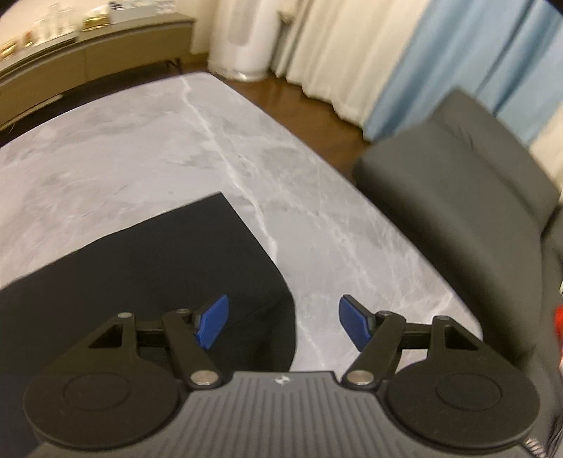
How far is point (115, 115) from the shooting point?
0.287 meters

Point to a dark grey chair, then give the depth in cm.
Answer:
(468, 197), 55.0 cm

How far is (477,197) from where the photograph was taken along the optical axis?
0.561 meters

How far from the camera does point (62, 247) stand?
17.5cm

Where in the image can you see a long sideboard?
(88, 49)

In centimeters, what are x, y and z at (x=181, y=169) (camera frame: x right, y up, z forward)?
(-10.5, 7.6, 25.7)

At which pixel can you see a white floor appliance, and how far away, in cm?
(242, 39), 113.9 cm

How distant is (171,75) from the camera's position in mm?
1205

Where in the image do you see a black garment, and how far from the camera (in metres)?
(147, 261), 0.193 metres

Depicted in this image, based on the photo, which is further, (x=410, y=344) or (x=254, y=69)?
(x=254, y=69)

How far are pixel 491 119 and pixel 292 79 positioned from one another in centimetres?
122.3

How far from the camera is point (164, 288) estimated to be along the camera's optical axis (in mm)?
185

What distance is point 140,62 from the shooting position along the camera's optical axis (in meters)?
0.900

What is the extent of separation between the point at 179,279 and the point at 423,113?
4.073ft

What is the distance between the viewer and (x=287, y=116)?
125.7 cm

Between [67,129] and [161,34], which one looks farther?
[161,34]

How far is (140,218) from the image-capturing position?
0.213 meters

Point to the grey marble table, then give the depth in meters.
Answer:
[147,141], 0.270 meters

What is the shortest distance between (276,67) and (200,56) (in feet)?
1.645

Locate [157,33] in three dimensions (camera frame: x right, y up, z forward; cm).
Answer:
(-57.0, 95.6, 82.5)

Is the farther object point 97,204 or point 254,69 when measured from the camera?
point 254,69

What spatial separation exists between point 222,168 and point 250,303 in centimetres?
15.1
